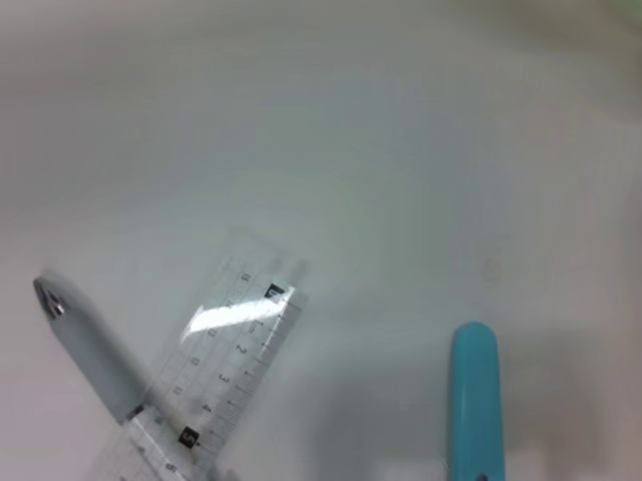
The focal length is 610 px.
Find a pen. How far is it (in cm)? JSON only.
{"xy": [85, 346], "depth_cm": 19.0}
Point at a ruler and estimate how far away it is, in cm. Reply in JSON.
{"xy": [216, 366], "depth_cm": 19.6}
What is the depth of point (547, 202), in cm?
22.4
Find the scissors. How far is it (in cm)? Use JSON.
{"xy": [473, 396], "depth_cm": 19.8}
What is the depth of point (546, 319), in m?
0.212
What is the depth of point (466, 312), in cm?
21.1
